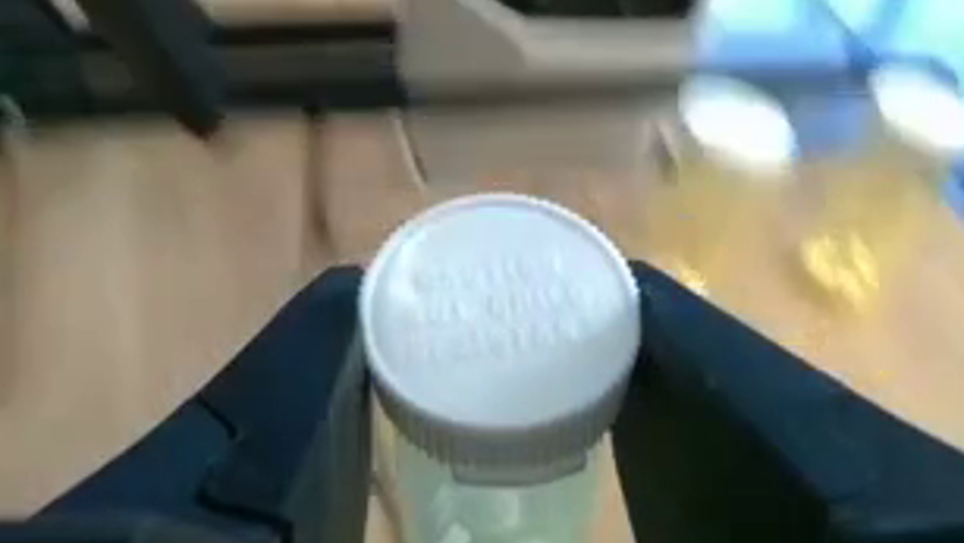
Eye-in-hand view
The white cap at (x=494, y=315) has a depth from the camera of 3.6 inches.
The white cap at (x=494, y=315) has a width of 1.0 inches.
